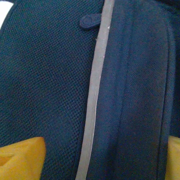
the pale piping strip at (x=94, y=94) depth value (m) ... 0.103
pixel (x=128, y=133) depth value (m) ... 0.100
pixel (x=68, y=149) depth value (m) ... 0.100
pixel (x=104, y=40) depth value (m) ... 0.110
pixel (x=106, y=153) depth value (m) ... 0.099
pixel (x=121, y=115) depth value (m) ... 0.106
measured depth of pixel (x=30, y=89) (m) ... 0.122
